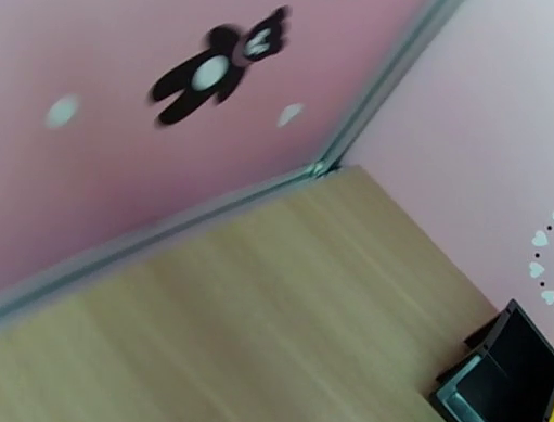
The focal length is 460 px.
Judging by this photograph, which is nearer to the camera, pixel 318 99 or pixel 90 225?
pixel 90 225

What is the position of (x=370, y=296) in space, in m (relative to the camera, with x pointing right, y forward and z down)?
(0.105, 0.505, 0.097)

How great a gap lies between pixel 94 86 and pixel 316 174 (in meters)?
0.44

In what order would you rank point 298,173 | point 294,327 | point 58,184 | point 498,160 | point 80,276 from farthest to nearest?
point 298,173 → point 498,160 → point 294,327 → point 80,276 → point 58,184

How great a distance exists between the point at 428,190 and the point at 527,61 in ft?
0.78

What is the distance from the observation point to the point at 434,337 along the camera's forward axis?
508 millimetres

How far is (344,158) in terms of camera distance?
705 millimetres

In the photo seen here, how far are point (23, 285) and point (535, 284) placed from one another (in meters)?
0.63

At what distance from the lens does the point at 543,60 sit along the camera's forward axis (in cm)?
48.2

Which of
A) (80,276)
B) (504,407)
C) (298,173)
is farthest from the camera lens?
(298,173)

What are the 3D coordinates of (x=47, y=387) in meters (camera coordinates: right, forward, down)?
(-0.173, 0.282, 0.124)

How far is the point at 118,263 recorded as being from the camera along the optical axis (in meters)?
0.42

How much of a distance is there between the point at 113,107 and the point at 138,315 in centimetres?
16.8

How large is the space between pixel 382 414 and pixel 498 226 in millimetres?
328

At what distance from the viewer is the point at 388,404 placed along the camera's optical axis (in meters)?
0.41

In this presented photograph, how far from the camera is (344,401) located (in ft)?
1.29

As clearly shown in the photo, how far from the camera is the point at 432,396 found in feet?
1.35

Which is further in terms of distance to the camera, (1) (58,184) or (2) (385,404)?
(2) (385,404)

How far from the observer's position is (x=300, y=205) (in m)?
0.56

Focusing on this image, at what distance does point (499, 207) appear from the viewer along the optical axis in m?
0.57

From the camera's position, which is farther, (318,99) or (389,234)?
(389,234)

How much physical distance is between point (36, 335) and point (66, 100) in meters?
0.17

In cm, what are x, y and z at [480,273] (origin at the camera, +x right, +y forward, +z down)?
(29.6, 61.6, 9.0)
